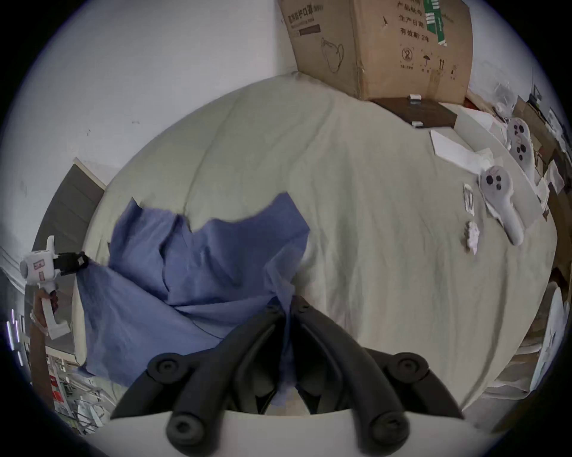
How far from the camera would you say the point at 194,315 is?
16.4 centimeters
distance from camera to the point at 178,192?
29.2 centimeters
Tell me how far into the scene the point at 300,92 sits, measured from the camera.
40.2 centimeters
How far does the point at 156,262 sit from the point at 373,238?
31.0 centimeters
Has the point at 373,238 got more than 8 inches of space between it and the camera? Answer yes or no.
No
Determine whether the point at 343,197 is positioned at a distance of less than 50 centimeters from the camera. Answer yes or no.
Yes
